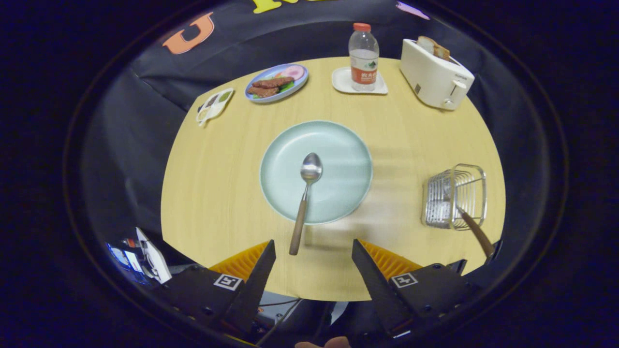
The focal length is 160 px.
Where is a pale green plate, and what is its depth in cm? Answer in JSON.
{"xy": [338, 145], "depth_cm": 28.2}
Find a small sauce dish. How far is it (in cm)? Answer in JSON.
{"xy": [214, 105], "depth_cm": 41.5}
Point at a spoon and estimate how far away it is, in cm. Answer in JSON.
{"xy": [306, 195], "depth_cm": 25.2}
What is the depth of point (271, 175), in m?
0.288
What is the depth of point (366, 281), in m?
0.088
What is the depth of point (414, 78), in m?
0.237
